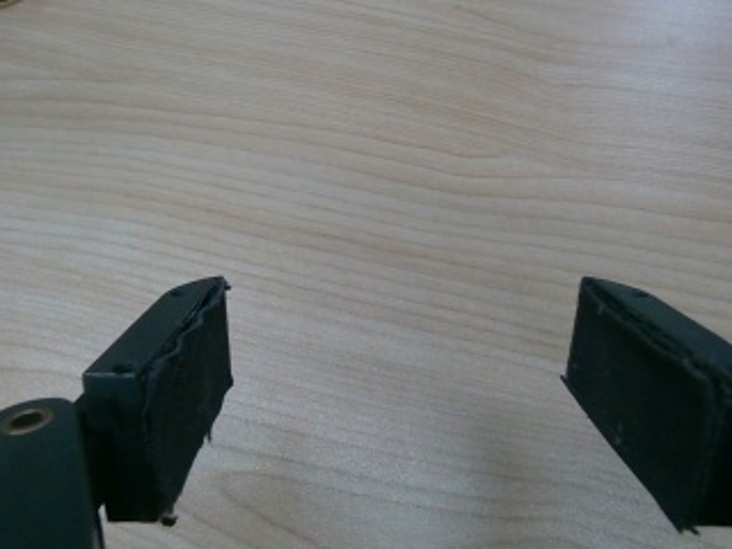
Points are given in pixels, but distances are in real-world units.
<question>need distance point (545, 524) to point (646, 369)</question>
<answer>Estimated: 5.9cm.</answer>
<question>For this image, is point (131, 227) less than 40cm away from the camera? Return a boolean.</question>
<answer>true</answer>
<question>Find the depth of point (255, 527).</question>
<answer>11.5cm from the camera.</answer>
<question>For this image, determine the depth of point (641, 332).</question>
<answer>Close to 7.7cm.</answer>
<question>How far does point (545, 524) lie from the point of view of this shot?</question>
<answer>11.5cm, roughly.</answer>
<question>Order point (582, 364) and point (364, 179) by distance to the camera: which is closest?</question>
<answer>Point (582, 364) is nearer the lens.</answer>
<question>Report the depth value at point (646, 369).</question>
<answer>Maybe 7.6cm.</answer>
